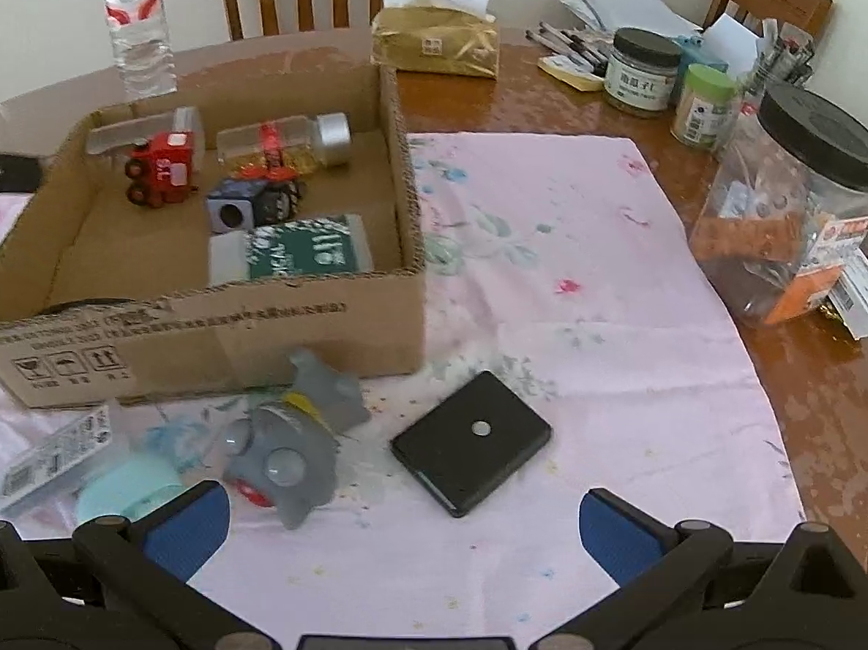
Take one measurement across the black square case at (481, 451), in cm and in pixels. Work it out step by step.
True size ≈ 5.2 cm
Edges: (438, 403), (507, 480)
Size in the image = sqrt((507 - 438)^2 + (480 - 403)^2) = 103 px
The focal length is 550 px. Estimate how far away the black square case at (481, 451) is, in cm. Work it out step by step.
Distance from the camera = focal length * true size / size in the image = 550 * 5.2 / 103 = 27.8 cm
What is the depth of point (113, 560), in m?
0.072
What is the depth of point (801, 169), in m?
0.233
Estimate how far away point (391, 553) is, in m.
0.238
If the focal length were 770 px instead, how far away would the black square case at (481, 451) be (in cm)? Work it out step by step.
Distance from the camera = focal length * true size / size in the image = 770 * 5.2 / 103 = 38.9 cm
